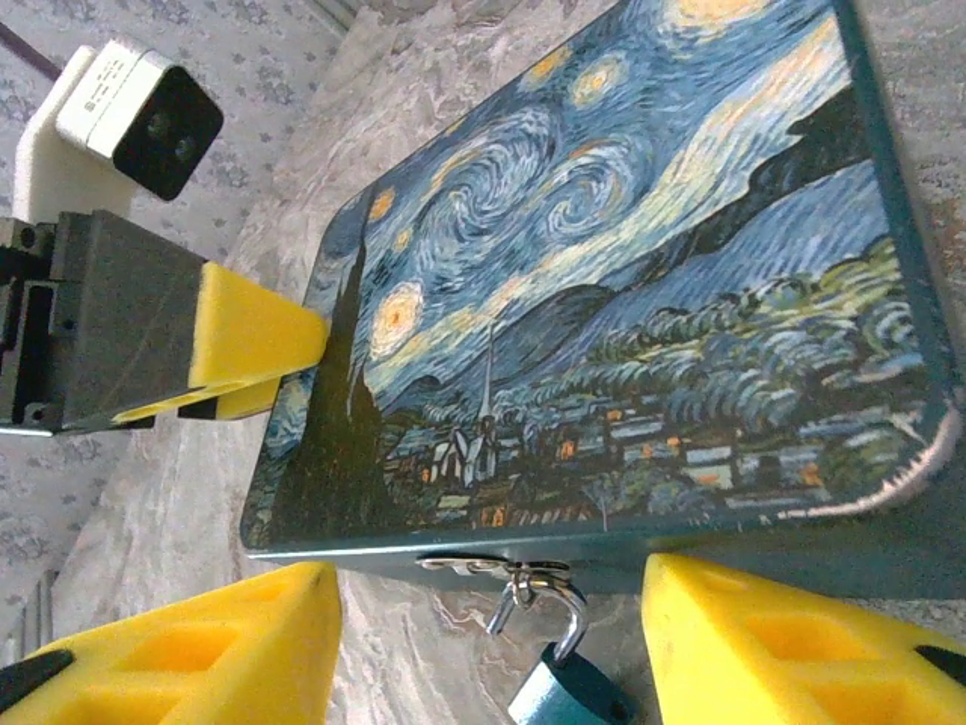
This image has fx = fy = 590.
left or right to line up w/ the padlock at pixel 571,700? right
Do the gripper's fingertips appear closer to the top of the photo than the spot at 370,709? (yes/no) yes
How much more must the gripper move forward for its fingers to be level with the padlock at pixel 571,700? 1.8 cm
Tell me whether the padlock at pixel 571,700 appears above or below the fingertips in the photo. below
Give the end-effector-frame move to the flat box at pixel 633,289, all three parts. right by 2.5 cm; up by 4.0 cm; forward by 2.8 cm
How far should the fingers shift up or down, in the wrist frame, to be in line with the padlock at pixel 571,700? down by 5.3 cm
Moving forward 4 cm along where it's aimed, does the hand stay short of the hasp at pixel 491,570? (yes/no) no
